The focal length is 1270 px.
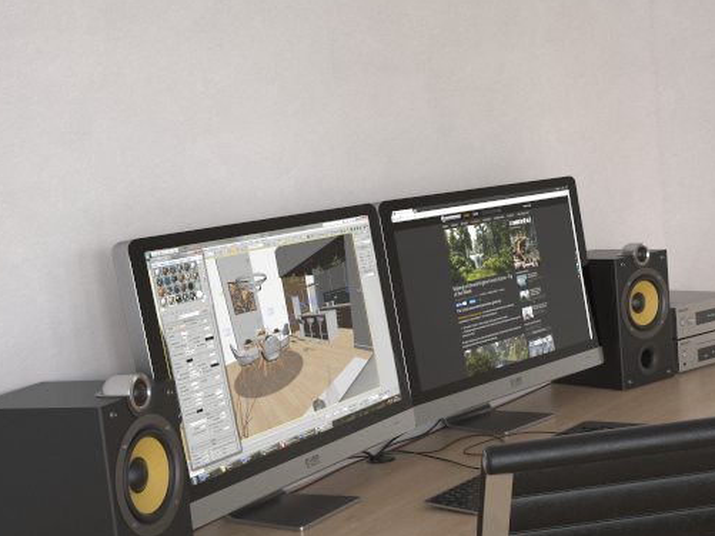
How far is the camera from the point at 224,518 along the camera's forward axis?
7.52ft

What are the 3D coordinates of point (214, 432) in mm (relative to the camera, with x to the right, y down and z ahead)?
(-231, 267, 2042)

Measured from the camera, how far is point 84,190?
2.08m

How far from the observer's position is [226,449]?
2060 millimetres

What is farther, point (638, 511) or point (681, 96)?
point (681, 96)

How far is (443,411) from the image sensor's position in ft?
8.59

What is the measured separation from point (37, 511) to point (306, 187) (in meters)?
0.96

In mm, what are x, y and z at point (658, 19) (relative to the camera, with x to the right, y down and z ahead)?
(888, -732, 3760)

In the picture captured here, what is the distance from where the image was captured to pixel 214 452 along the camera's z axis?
2.04m

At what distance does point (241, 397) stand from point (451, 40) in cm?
118

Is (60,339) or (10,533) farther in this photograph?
(60,339)

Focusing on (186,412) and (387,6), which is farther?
(387,6)

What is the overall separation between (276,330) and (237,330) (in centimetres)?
11

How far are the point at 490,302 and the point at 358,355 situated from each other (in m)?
0.47

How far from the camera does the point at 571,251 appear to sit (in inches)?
119

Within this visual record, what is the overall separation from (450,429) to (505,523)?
3.81 feet

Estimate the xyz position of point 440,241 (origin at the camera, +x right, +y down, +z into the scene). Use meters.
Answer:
(0.17, -0.05, 2.67)

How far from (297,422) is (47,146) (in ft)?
2.08

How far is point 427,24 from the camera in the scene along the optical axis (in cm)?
286

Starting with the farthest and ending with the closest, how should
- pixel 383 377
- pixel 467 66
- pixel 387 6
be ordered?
pixel 467 66 → pixel 387 6 → pixel 383 377

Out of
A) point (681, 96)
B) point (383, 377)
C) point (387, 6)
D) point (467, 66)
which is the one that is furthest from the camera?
point (681, 96)

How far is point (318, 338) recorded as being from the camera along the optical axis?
7.59ft

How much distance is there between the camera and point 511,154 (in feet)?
10.3
